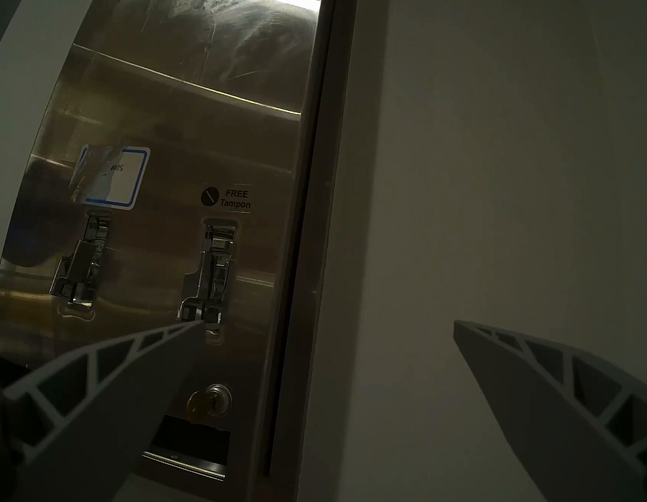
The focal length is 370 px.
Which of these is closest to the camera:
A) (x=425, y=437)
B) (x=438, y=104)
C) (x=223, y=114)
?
(x=425, y=437)

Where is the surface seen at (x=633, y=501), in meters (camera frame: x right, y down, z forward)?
(0.048, 0.040, 0.046)

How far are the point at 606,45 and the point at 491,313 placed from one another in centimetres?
30.2

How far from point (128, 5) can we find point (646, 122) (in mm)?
556

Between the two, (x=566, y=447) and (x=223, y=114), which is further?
(x=223, y=114)

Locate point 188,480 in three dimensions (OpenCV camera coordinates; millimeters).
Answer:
(-98, 167, 256)

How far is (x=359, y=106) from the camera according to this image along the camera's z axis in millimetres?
352

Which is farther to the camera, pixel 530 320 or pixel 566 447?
pixel 530 320

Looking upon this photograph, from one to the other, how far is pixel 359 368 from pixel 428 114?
0.784 feet

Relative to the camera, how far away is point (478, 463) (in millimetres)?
273

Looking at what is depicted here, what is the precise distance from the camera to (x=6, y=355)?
31.3 cm

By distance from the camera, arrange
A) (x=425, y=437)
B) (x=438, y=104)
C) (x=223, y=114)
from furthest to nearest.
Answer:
(x=438, y=104) → (x=223, y=114) → (x=425, y=437)

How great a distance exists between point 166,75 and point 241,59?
7.8cm

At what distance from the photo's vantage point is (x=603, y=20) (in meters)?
0.321

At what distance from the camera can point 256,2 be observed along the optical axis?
33.1 cm

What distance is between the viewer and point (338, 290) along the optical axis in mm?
321

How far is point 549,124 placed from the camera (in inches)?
12.38

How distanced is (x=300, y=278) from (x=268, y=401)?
0.101m

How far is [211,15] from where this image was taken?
0.339 metres

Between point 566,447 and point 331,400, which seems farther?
point 331,400

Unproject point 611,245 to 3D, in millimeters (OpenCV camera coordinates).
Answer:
(244, -2, 285)

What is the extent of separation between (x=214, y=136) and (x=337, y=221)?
130 mm

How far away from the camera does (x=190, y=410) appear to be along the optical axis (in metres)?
0.263
